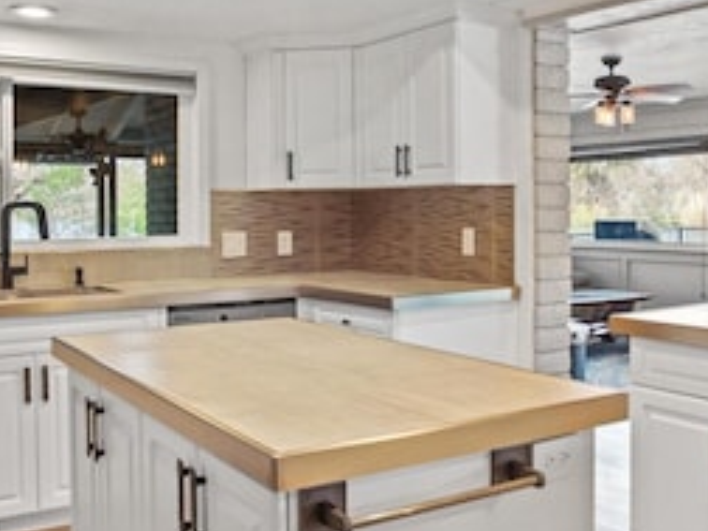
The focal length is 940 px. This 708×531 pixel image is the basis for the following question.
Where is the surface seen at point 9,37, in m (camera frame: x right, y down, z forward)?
(-1.53, -1.03, 4.27)

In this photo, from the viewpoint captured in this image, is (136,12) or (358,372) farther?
(136,12)

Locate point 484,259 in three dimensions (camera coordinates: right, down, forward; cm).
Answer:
(60, -3, 427)

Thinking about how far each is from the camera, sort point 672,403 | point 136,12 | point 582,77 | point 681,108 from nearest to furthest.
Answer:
point 672,403 → point 136,12 → point 582,77 → point 681,108

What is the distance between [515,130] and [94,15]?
190 cm

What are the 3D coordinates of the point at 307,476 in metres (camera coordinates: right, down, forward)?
(-0.07, 0.31, 1.43)

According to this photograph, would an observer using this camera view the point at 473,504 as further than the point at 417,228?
No

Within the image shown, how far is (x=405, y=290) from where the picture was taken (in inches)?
160

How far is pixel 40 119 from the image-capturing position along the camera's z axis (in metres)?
4.49

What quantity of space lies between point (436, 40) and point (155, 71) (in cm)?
148

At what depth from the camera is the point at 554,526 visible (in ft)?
5.68

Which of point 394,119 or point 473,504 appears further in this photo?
point 394,119

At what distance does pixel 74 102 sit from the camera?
458cm

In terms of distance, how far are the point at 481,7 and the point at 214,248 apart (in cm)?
186

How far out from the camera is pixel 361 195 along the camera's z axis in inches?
204

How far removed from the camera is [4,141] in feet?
14.4

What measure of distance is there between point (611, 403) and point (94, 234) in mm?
3393

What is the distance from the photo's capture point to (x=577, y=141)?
10.3m

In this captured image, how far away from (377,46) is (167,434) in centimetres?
289

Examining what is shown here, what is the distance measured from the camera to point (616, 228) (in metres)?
9.88

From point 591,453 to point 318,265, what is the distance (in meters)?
3.43

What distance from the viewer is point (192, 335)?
8.48ft

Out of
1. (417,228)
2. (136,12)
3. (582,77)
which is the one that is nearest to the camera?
(136,12)
